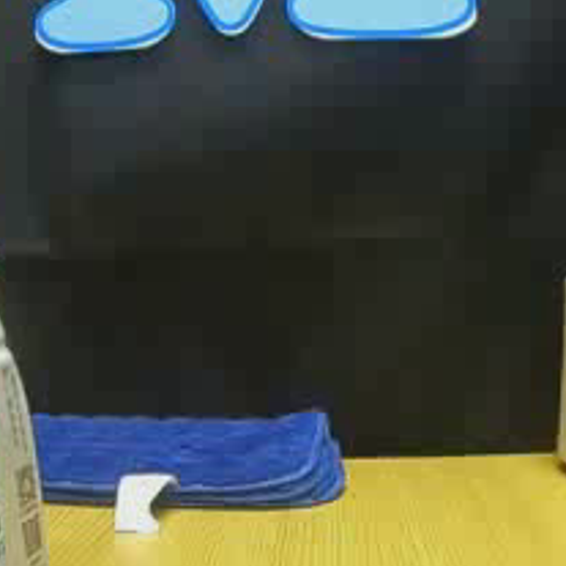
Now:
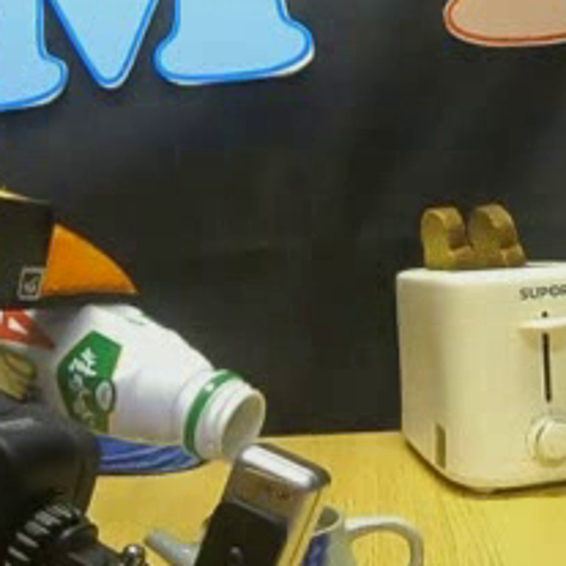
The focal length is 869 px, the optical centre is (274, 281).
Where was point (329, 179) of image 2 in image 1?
[472, 163]
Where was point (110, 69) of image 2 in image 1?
[231, 13]
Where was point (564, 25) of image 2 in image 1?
out of view
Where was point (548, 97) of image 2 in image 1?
out of view
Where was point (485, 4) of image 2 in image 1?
out of view
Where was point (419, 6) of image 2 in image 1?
out of view
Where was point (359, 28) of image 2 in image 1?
out of view
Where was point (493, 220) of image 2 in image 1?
out of view
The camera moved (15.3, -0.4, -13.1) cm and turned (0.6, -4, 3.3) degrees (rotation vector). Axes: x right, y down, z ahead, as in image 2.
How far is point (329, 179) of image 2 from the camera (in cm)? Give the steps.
Same point in image 1: (472, 163)
Lens distortion: too large to triangulate
Estimated depth ≈ 78.9 cm
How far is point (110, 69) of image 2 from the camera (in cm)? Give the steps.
Same point in image 1: (231, 13)
Lens distortion: too large to triangulate
Estimated depth ≈ 79.3 cm
